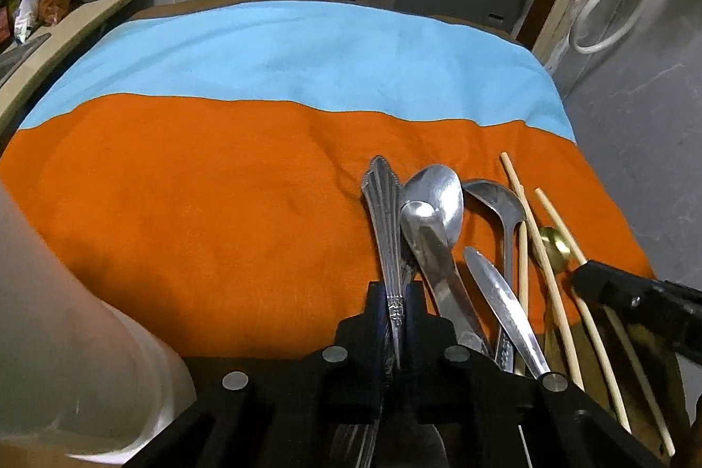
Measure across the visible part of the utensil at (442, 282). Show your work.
Real span ≈ 1.4 cm
Endpoints: (429, 288), (459, 275)
Span in pixels = √((459 - 429)² + (288 - 275)²) = 33 px
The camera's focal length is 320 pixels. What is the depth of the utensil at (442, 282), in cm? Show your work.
Distance from the camera = focal length · real span / span in pixels = 320 · 1.4 / 33 = 13.6 cm
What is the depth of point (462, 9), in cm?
91.8
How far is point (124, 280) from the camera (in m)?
0.10
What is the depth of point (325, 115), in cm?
19.5
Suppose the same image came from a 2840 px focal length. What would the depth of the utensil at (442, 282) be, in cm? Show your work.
Distance from the camera = focal length · real span / span in pixels = 2840 · 1.4 / 33 = 120.5 cm
